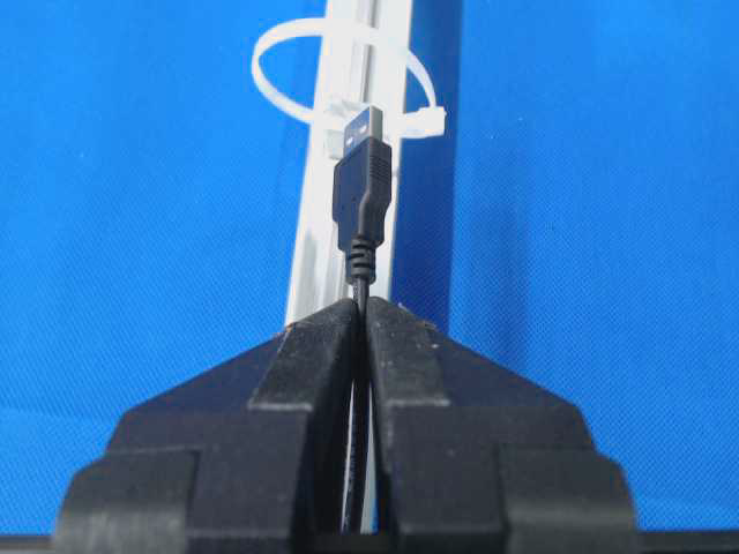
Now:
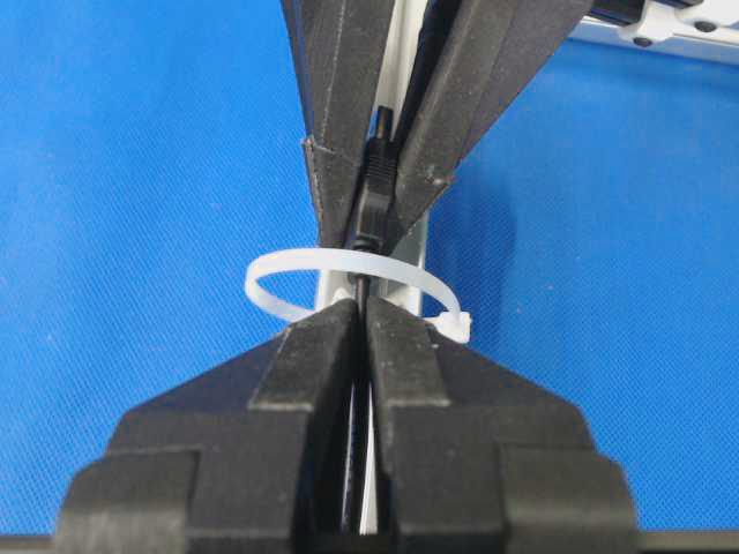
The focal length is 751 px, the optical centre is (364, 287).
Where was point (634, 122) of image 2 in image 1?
out of view
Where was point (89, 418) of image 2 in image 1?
[121, 221]
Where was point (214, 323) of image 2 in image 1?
[226, 147]
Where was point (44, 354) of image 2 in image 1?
[79, 171]
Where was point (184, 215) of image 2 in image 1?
[196, 59]
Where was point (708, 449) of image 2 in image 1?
[657, 248]
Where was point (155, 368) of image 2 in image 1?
[176, 182]
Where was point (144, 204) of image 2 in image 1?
[161, 50]
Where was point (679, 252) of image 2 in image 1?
[634, 91]
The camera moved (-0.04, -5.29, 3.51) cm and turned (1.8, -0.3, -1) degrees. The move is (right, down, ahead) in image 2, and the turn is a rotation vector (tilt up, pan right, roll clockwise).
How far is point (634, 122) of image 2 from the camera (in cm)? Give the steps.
Match in image 1: out of view, so can't triangulate
Depth ≈ 27.6 cm
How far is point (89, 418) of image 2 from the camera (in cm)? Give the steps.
Match in image 1: (121, 221)
Lens distortion: small
Without the rotation = (121, 221) rotated by (-1.8, 0.3, 1) degrees = (127, 241)
Disparity in y = 241 − 418 = -177 px
Pixels from centre = 241 − 287 = -46 px
Depth = (focal length × move down − pixels from centre × move ahead) / disparity = (751 × (-5.29) − (-46) × 3.51) / (-177) = (-3972.79 − (-161.46)) / (-177) = -3811.33 / (-177) = 21.5 cm
